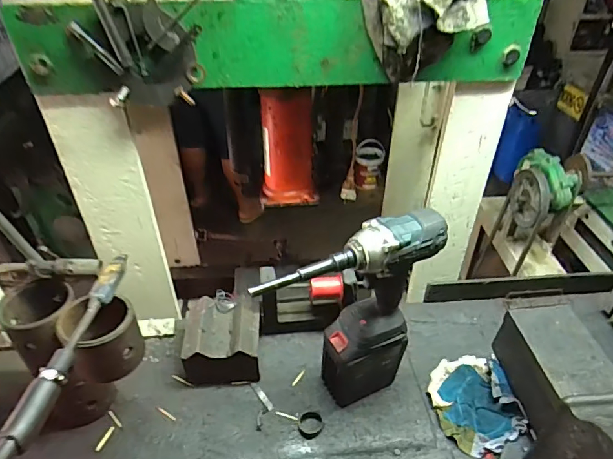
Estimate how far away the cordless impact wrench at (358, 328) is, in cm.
62.9
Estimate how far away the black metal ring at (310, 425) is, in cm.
68.4
